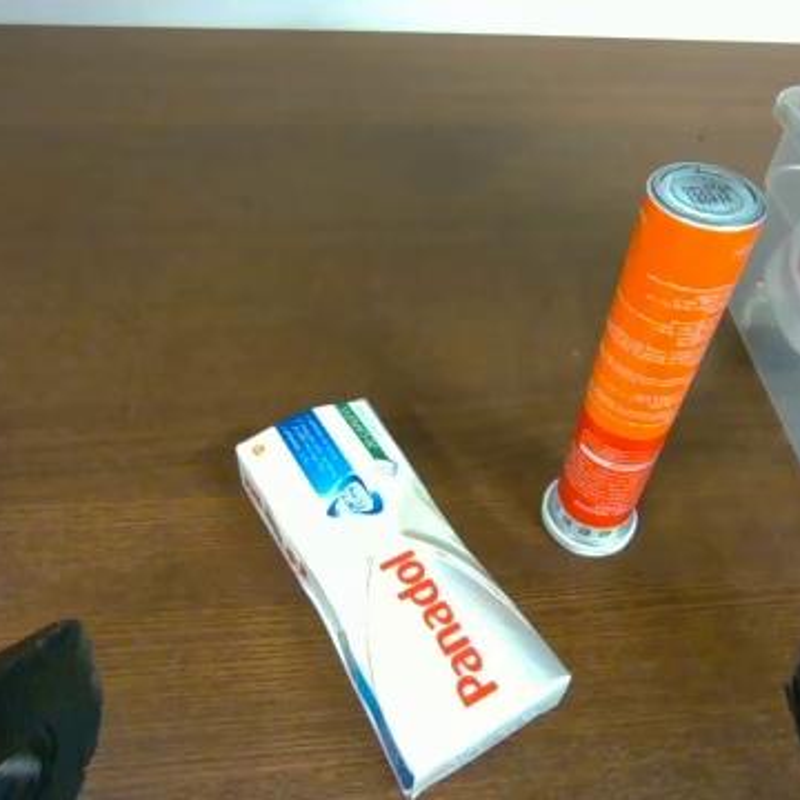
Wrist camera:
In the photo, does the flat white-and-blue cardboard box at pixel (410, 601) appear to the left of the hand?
Yes
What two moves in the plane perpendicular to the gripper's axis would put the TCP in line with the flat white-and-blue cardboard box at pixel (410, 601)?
Left 1.2 centimetres, then down 7.0 centimetres
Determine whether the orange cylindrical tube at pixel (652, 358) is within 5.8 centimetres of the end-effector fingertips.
No
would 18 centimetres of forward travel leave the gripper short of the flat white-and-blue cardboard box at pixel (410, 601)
No
